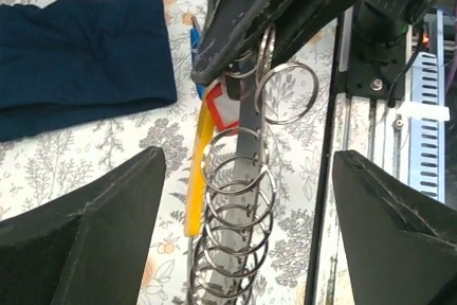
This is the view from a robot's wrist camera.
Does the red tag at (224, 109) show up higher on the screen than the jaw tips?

yes

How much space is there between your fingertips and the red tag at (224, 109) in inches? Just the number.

0.9

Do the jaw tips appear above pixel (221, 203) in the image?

yes

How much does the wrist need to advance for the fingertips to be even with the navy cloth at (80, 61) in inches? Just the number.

11.1

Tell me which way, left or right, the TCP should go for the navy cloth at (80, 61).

left

